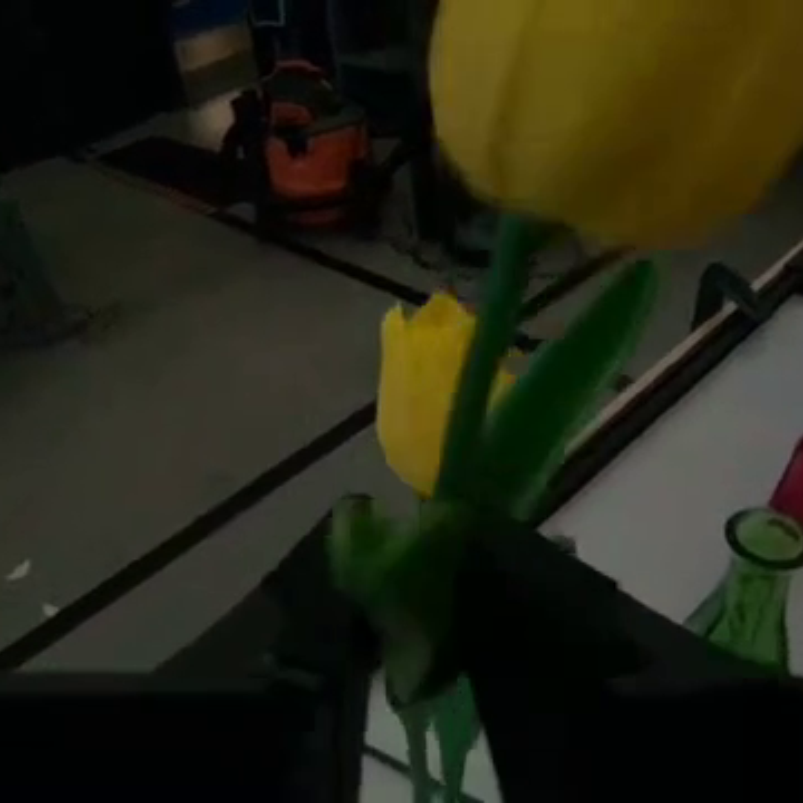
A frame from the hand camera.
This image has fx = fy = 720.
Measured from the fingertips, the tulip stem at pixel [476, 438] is 2 centimetres away.
